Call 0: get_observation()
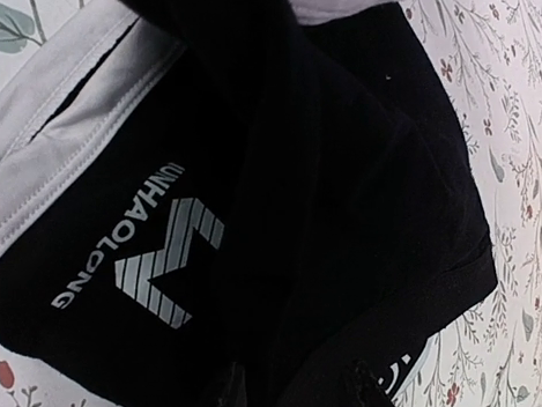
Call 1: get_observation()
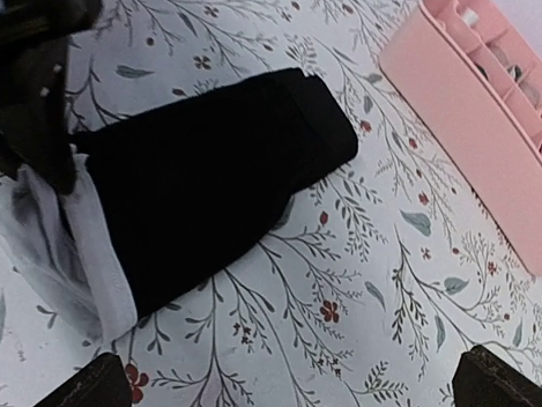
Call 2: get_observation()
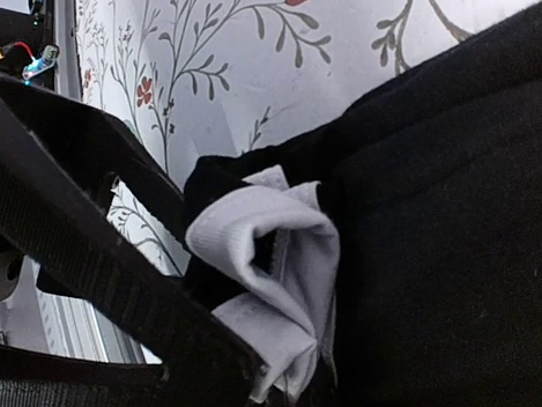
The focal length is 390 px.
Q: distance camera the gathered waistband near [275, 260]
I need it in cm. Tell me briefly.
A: That's 8.3 cm.
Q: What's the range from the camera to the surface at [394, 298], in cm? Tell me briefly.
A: The depth is 8.5 cm.
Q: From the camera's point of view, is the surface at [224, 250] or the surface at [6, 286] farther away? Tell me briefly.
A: It's the surface at [6, 286].
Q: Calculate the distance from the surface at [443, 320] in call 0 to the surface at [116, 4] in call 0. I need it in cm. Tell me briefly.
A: roughly 18.5 cm
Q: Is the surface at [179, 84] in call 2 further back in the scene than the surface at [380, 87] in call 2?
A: yes
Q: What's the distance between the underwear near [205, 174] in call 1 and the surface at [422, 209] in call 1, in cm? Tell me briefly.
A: Approximately 18.1 cm.
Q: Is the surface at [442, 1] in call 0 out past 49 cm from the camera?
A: no
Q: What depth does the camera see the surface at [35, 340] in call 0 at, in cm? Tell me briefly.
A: Estimated at 9.2 cm.
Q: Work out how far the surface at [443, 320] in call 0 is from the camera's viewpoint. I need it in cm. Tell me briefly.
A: That's 16.6 cm.
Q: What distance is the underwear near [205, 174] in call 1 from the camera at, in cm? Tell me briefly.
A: I'd estimate 22.4 cm.
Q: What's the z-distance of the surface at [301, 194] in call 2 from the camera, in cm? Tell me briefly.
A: Estimated at 8.8 cm.
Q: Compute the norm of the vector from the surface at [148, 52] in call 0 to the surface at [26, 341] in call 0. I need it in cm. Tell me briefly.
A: Close to 9.2 cm.
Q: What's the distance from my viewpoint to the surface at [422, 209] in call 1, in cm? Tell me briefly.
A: 30.4 cm from the camera.
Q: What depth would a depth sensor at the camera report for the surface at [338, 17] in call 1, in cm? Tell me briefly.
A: 37.1 cm.
